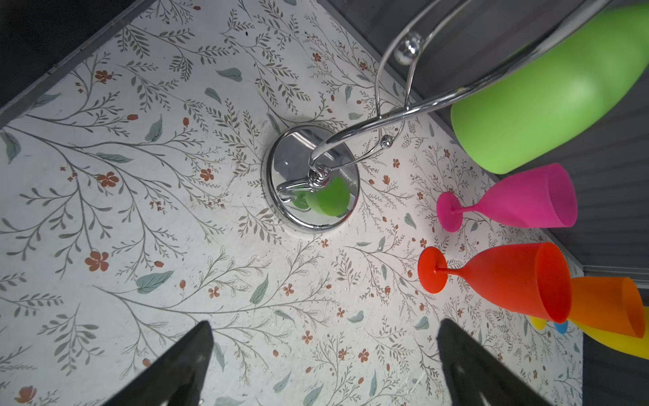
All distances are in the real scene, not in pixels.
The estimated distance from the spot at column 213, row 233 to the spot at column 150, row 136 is 12.2 cm.
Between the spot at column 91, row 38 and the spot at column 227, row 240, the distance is 27.0 cm.
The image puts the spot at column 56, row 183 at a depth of 21.6 cm.
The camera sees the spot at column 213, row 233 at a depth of 26.8 cm.
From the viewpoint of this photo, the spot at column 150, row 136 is 25.5 cm away.
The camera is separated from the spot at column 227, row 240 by 27.4 cm.
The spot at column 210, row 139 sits 28.2 cm from the camera.
